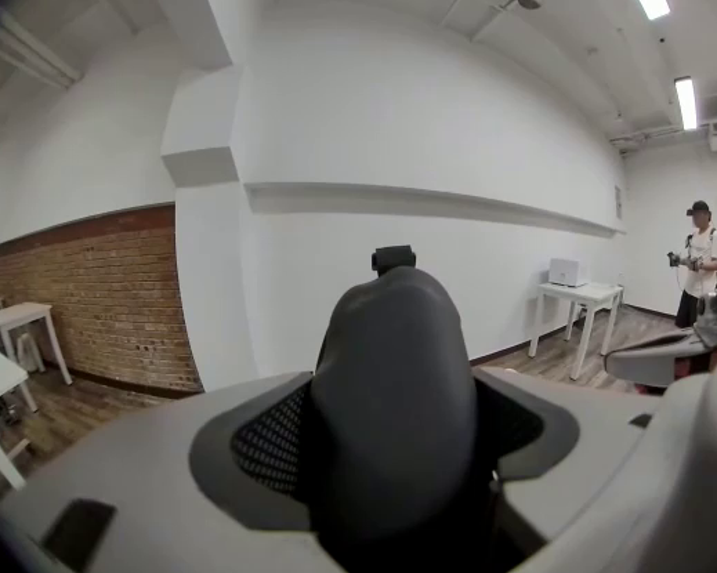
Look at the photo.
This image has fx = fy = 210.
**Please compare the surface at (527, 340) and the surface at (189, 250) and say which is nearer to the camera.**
surface at (189, 250)

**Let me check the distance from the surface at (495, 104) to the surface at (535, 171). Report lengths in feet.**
2.2

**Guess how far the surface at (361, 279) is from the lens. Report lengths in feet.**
4.2

